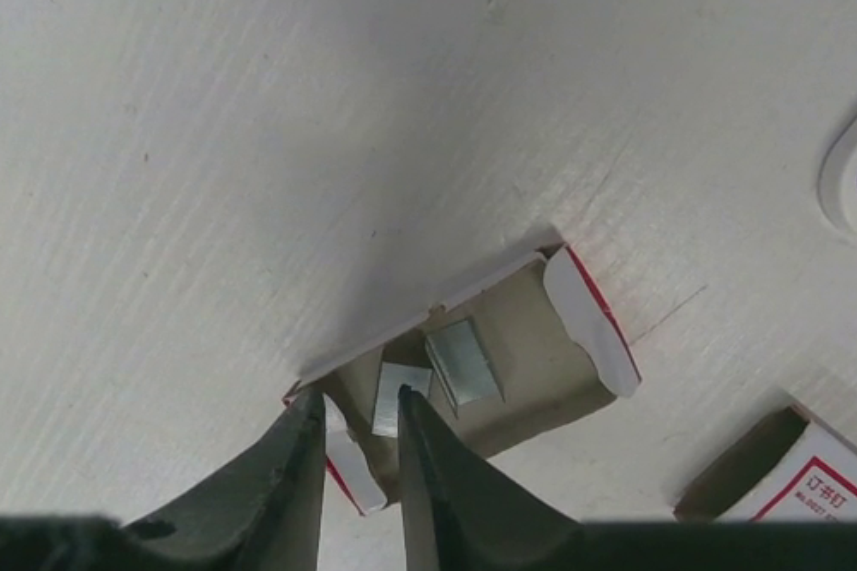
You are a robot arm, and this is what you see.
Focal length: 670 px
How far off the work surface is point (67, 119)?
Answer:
Its height is 0.0cm.
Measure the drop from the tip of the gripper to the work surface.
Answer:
The drop is 1.8cm.
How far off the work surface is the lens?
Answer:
The camera is at 15.2cm.
